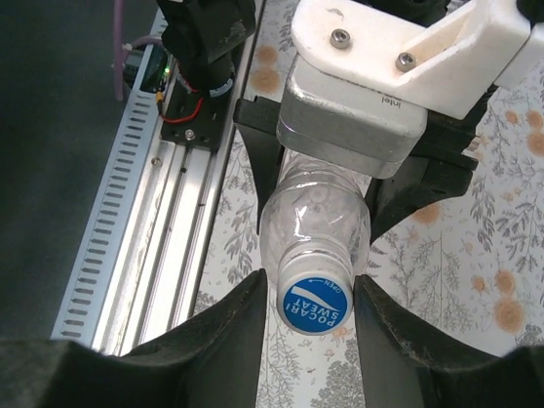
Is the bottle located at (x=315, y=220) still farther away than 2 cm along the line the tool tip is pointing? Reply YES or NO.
YES
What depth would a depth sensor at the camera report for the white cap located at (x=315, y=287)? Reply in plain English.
14.1 cm, roughly.
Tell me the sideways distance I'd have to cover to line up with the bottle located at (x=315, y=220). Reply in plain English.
Something like 0.2 cm right.
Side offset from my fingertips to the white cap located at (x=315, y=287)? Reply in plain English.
About 0.2 cm right.
